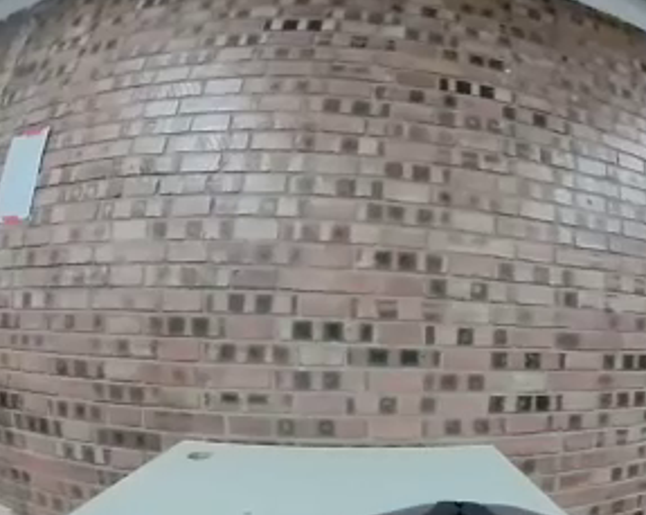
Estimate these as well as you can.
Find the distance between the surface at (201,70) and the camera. Along the camera's viewing axis, the surface at (201,70) is 1051 millimeters out.
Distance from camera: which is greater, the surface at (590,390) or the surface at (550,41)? Out of the surface at (590,390) and the surface at (550,41), the one further from the camera is the surface at (550,41).
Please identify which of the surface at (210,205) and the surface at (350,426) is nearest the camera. Of the surface at (350,426) and the surface at (210,205), the one nearer the lens is the surface at (350,426).
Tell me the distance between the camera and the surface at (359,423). The surface at (359,423) has a depth from the camera of 771 millimeters.
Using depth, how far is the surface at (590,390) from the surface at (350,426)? The straight-line distance between the surface at (590,390) and the surface at (350,426) is 686 millimeters.
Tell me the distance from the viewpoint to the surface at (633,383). The picture puts the surface at (633,383) at a depth of 663 millimeters.
